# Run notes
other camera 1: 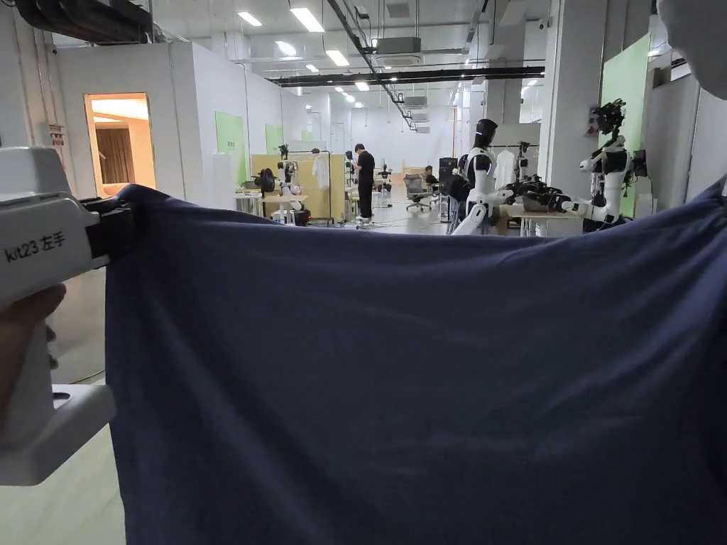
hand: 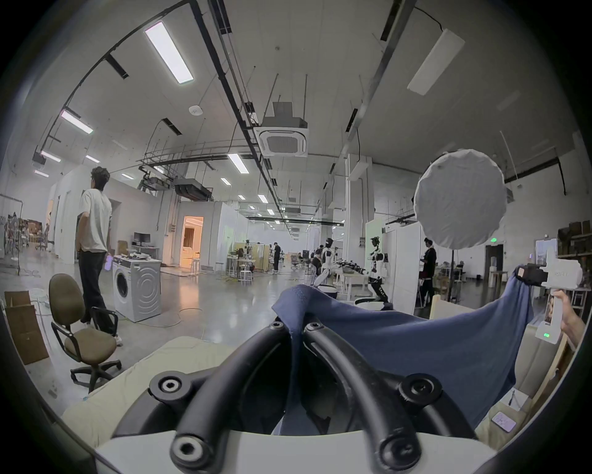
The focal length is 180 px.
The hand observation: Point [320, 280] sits 4.19 meters from the camera.
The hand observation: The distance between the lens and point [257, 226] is 7.74 meters.
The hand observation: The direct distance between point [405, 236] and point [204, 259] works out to 6.99 meters.
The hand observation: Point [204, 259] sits 6.58 meters from the camera.
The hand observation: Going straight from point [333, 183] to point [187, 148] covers 6.61 meters.
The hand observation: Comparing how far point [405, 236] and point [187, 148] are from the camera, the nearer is point [405, 236].
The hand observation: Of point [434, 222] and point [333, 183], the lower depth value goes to point [434, 222].
